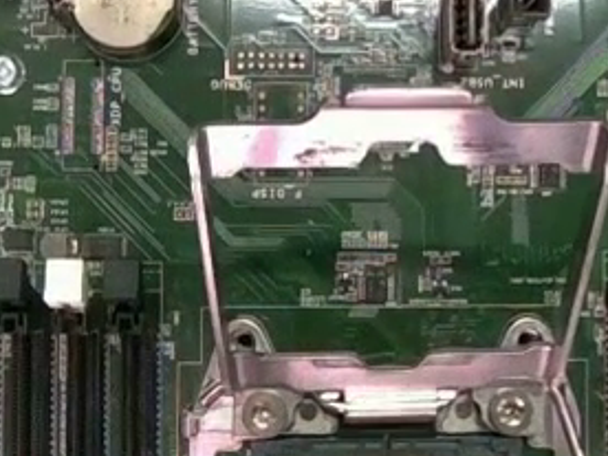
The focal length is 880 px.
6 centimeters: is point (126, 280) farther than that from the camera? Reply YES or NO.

YES

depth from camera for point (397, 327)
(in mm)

Its depth is about 171 millimeters.

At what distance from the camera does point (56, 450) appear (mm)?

I'd say 170 millimeters.

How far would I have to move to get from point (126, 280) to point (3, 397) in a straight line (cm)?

They're about 3.7 centimeters apart.

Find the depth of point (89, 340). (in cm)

Its depth is about 16.9 centimeters.

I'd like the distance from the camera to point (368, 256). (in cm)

Point (368, 256) sits about 17.2 centimeters away.

